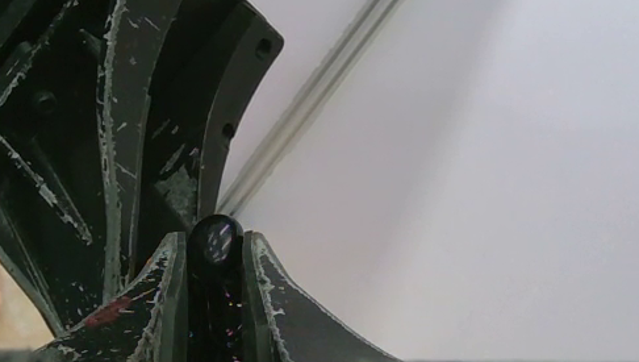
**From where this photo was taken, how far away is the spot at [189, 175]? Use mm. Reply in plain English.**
Seen from the camera, the spot at [189, 175] lies at a depth of 180 millimeters.

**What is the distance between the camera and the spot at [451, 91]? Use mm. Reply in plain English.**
The camera is separated from the spot at [451, 91] by 746 millimeters.

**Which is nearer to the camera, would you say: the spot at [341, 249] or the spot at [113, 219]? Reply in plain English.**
Of the spot at [341, 249] and the spot at [113, 219], the one in front from the camera's view is the spot at [113, 219].

